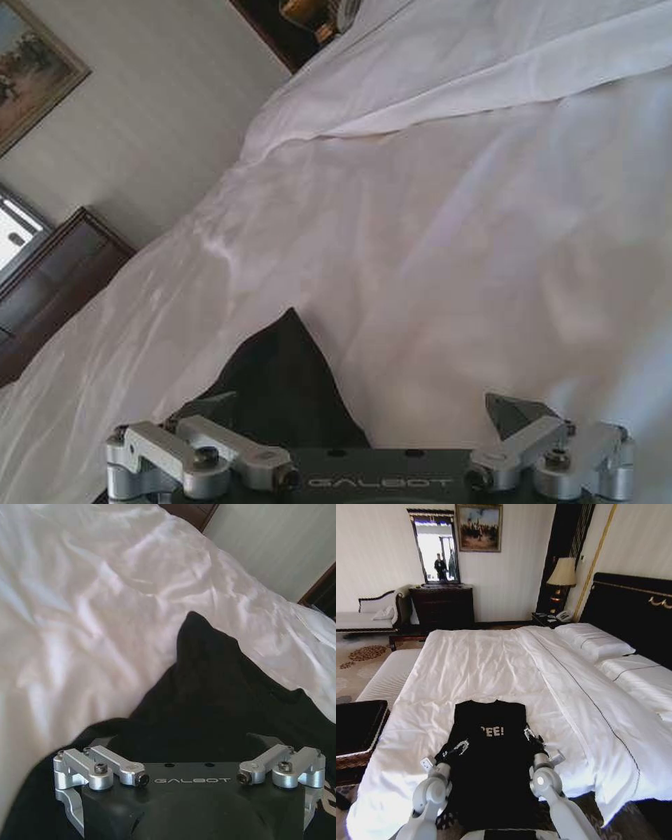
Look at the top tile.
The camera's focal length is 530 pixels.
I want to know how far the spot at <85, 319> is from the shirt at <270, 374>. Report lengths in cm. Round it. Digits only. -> 108
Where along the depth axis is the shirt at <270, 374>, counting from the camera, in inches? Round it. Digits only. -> 14
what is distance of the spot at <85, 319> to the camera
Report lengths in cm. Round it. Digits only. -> 128
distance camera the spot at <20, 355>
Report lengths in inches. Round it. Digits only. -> 110
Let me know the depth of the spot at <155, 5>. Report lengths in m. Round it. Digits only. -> 3.29
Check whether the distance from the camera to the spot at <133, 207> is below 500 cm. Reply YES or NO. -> YES.
